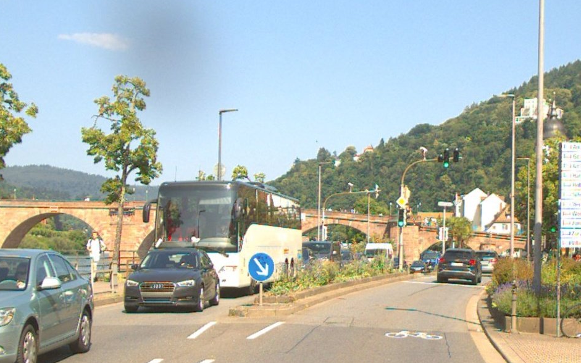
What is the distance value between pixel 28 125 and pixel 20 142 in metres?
0.75

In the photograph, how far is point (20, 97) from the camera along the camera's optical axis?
26648 mm

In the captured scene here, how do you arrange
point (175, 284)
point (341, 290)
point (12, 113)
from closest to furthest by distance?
point (175, 284)
point (12, 113)
point (341, 290)

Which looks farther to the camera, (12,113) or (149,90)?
(149,90)

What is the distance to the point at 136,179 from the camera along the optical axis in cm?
3743

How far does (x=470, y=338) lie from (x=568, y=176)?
10.7 ft

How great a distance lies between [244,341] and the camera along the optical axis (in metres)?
15.4

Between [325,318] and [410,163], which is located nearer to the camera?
[325,318]

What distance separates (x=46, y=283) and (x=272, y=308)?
28.1 feet

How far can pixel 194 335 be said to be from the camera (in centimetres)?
1652

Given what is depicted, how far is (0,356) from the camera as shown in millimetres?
11223

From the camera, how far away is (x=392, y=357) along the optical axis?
13527mm

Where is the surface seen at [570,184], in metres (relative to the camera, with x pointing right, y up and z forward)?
(4.94, -0.04, 17.36)

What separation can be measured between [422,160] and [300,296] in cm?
2525

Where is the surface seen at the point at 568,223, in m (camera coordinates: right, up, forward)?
(4.89, -0.69, 17.32)

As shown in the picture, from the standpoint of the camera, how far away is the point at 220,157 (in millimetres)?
44641

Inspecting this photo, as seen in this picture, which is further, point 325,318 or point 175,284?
point 175,284

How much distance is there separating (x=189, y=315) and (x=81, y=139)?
56.4ft

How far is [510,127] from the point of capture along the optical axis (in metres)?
37.6

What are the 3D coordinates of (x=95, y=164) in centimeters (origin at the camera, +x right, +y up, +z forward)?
(-703, 57, 3661)

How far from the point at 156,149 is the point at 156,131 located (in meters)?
1.28

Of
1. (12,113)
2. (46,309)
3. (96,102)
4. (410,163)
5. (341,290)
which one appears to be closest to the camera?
(46,309)

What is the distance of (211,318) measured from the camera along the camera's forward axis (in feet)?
65.0
